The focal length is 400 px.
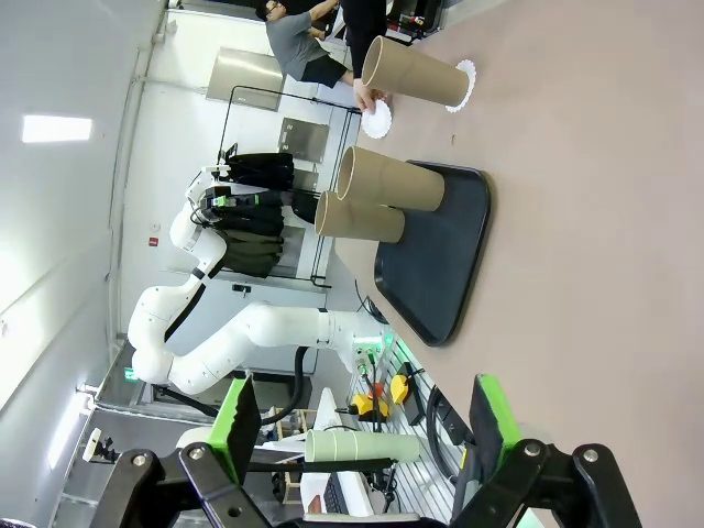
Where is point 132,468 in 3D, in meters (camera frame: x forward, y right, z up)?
(0.086, -0.059, -0.051)

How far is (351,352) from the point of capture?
1092mm

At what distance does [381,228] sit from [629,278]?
49.5 centimetres

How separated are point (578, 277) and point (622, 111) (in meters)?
0.170

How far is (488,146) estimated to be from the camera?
0.511 meters

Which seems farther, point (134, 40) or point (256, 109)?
point (256, 109)

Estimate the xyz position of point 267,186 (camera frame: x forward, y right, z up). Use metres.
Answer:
(4.036, -0.892, 0.948)

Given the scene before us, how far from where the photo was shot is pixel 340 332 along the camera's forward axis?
1078mm

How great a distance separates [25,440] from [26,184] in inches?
68.25

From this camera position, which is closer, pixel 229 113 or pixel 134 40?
pixel 134 40

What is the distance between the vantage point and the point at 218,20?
11.424 ft

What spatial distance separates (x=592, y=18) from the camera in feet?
1.042

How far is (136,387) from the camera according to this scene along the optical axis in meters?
4.045

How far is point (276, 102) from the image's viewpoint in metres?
3.951

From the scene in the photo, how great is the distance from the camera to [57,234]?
2.417 m

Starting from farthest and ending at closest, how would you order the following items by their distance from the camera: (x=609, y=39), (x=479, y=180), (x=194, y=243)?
(x=194, y=243) > (x=479, y=180) > (x=609, y=39)

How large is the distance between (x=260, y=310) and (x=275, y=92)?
362.4 centimetres

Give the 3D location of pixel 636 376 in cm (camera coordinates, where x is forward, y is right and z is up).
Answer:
(26.3, 23.2, -8.2)

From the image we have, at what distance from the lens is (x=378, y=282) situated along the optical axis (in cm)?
81.2

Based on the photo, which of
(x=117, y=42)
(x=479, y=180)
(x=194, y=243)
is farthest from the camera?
(x=117, y=42)

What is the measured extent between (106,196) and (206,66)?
1703 millimetres

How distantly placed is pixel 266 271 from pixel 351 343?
132.21 inches

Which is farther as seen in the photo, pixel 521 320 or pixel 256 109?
pixel 256 109
